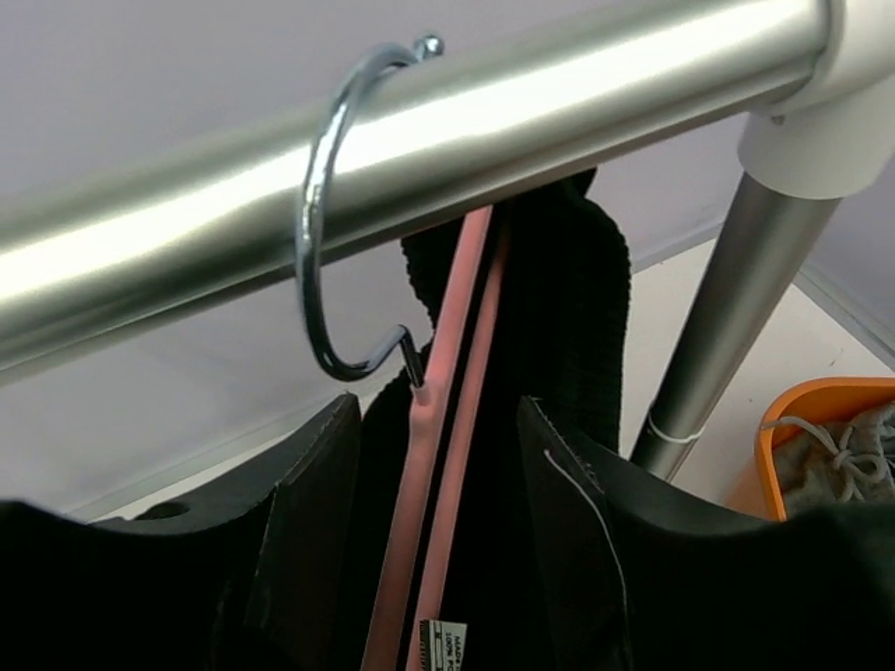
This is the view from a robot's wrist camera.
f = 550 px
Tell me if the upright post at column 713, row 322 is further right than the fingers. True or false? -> True
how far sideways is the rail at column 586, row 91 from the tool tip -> 18 millimeters to the right
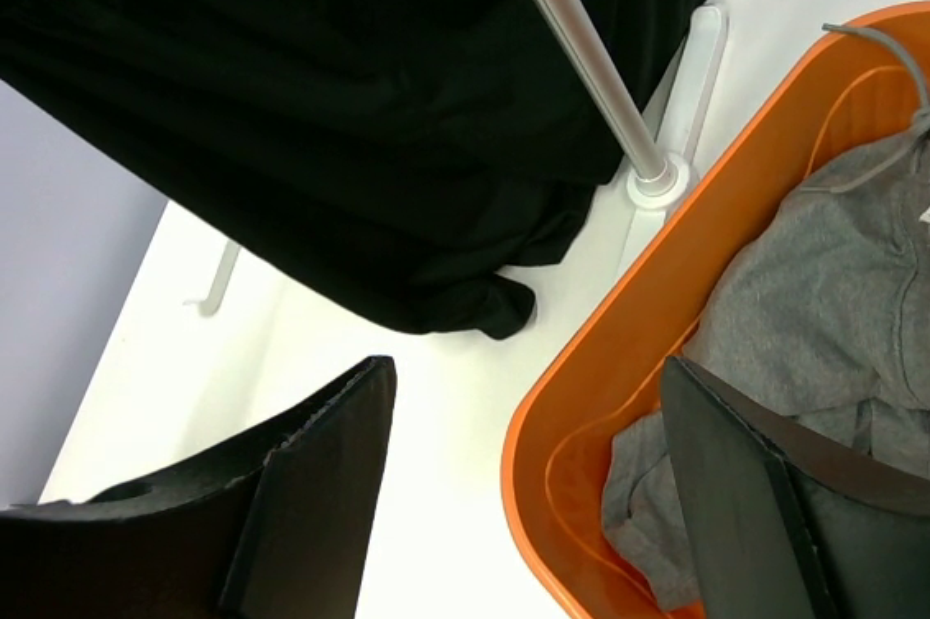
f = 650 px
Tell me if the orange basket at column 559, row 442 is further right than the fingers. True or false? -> True
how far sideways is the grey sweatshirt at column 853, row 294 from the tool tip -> 192 millimeters to the right
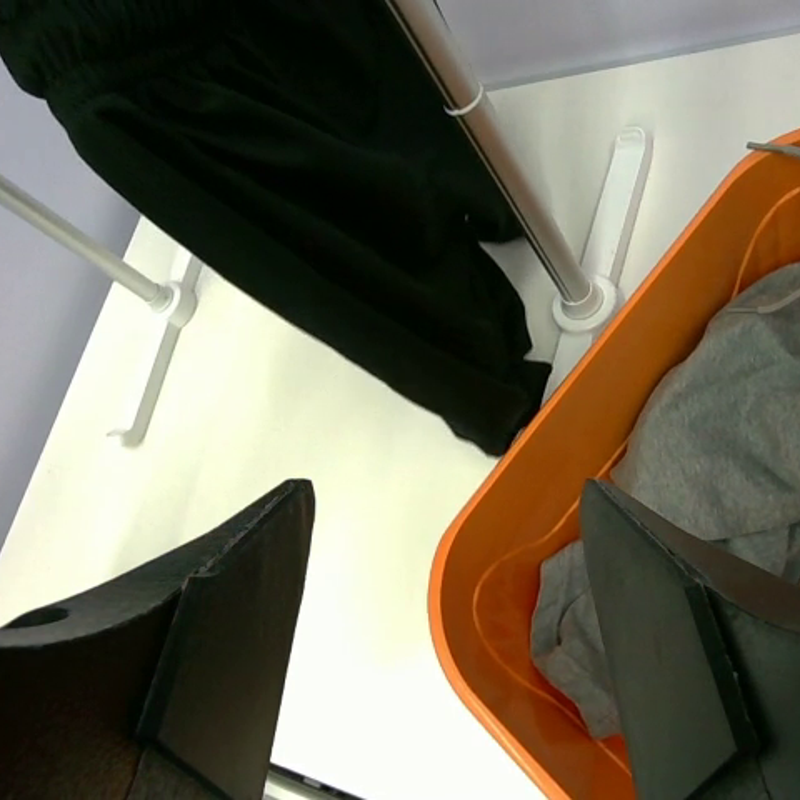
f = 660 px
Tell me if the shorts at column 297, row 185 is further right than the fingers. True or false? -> False
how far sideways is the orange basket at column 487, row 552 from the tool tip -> 23 millimeters to the right
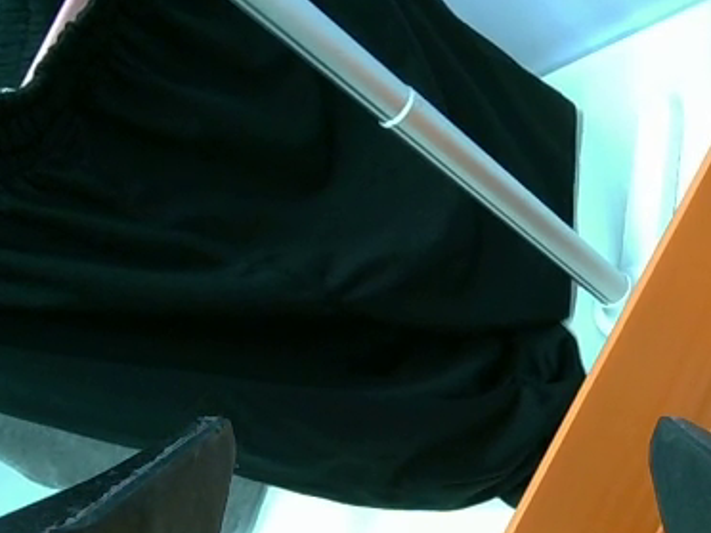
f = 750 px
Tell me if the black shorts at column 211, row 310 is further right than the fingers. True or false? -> False
